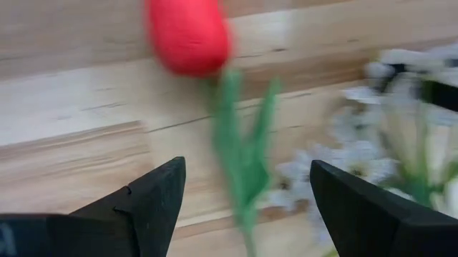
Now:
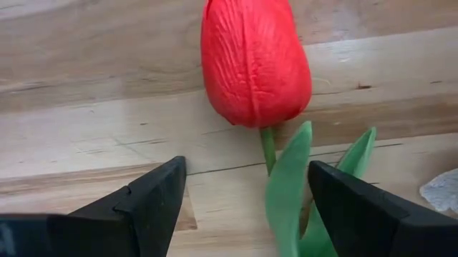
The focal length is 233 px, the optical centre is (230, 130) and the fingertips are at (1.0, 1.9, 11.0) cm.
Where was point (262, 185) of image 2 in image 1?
[210, 136]
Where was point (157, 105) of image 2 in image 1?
[116, 72]
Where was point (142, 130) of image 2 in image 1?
[104, 95]
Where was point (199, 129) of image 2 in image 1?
[151, 92]
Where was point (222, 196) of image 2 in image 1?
[178, 148]
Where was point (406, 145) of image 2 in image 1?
[308, 96]
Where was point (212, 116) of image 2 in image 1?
[160, 79]
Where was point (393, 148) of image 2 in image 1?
[298, 98]
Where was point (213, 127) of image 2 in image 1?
[162, 89]
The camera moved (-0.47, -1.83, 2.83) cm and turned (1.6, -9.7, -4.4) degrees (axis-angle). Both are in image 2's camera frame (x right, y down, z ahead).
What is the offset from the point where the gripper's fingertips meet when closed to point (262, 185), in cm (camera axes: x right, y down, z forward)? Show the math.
In image 1: (210, 136)
Lens distortion: small
Without the rotation = (210, 136) rotated by (-1.6, 9.7, 4.4) degrees = (249, 142)
Parallax in y = 142 - 185 = -43 px
Pixels from centre = 142 - 130 = 12 px
Depth = (focal length * move down - pixels from centre * move ahead) / parallax = (233 * (-1.83) - 12 * 2.83) / (-43) = (-426.39 - 33.96) / (-43) = -460.35 / (-43) = 10.7 cm
Right of the camera = (x - centre x) * depth / focal length = (262 - 230) * 10.7 / 233 = 1.5 cm
Down from the camera = (y - centre y) * depth / focal length = (185 - 130) * 10.7 / 233 = 2.5 cm
From the fingertips = (right, down, depth) - fingertips = (1.5, 2.5, 10.7) - (1.0, 1.9, 11.0) = (0.5, 0.6, -0.3) cm
Is that point where the fingertips would close? yes
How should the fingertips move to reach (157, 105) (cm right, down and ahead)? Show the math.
In image 1: (116, 72)
Lens distortion: small
Without the rotation = (116, 72) rotated by (-1.6, 9.7, 4.4) degrees = (166, 76)
Parallax in y = 76 - 105 = -29 px
Pixels from centre = 76 - 130 = -54 px
Depth = (focal length * move down - pixels from centre * move ahead) / parallax = (233 * (-1.83) - (-54) * 2.83) / (-29) = (-426.39 - (-152.82)) / (-29) = -273.57 / (-29) = 9.4 cm
Right of the camera = (x - centre x) * depth / focal length = (157 - 230) * 9.4 / 233 = -2.9 cm
Down from the camera = (y - centre y) * depth / focal length = (105 - 130) * 9.4 / 233 = -1.0 cm
From the fingertips = (right, down, depth) - fingertips = (-2.9, -1.0, 9.4) - (1.0, 1.9, 11.0) = (-3.9, -2.9, -1.6) cm
Is that point where the fingertips would close? no
